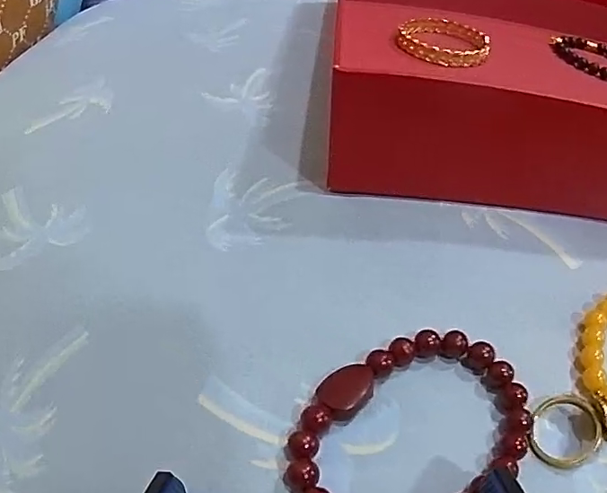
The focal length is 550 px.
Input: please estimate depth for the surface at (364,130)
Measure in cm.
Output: 17.8 cm
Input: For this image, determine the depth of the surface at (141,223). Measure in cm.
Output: 18.7 cm
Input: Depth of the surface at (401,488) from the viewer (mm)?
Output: 120 mm
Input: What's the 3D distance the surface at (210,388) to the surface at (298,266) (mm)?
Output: 50 mm
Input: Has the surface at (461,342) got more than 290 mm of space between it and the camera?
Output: No
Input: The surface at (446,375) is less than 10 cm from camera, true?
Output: No
